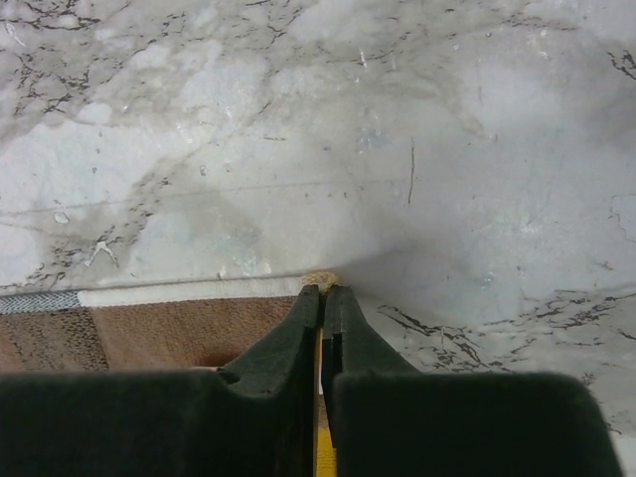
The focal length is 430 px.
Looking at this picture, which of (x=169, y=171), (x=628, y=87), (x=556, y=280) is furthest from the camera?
(x=169, y=171)

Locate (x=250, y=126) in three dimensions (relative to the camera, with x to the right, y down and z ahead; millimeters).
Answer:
(-21, -36, 142)

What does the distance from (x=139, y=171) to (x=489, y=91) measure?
12.0 cm

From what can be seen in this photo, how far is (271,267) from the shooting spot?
0.159 meters

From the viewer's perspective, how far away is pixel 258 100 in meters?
0.138

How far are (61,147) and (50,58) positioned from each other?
1.19 inches

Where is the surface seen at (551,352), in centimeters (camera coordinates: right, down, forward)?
(8.1, 4.0, 14.4)

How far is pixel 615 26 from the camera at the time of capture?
10.7 cm

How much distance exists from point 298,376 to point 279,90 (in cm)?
9.3

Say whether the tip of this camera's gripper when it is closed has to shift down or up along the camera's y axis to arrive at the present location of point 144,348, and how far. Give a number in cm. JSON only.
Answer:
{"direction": "down", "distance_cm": 2.7}

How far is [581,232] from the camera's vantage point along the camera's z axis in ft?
0.418

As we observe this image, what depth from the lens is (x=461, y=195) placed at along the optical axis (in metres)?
0.133

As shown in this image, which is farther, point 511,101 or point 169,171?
point 169,171

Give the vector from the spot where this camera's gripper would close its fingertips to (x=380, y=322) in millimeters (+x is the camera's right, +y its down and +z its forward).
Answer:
(19, 11, 7)

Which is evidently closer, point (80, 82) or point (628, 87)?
point (628, 87)

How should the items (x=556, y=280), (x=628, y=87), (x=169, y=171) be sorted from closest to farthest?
(x=628, y=87)
(x=556, y=280)
(x=169, y=171)

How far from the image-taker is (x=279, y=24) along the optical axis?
128 mm

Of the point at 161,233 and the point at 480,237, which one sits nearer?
the point at 480,237

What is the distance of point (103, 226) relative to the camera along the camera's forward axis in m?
0.170

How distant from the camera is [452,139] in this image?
128 millimetres

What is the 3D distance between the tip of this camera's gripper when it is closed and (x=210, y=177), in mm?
58

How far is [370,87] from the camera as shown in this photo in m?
0.128

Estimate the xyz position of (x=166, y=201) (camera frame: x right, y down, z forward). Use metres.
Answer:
(-0.054, -0.013, 0.159)

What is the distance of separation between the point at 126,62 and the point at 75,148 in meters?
0.039

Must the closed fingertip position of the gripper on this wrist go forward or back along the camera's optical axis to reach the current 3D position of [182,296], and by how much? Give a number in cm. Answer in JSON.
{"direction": "forward", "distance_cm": 2.4}

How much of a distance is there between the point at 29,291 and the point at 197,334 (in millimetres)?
78

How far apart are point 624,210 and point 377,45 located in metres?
0.089
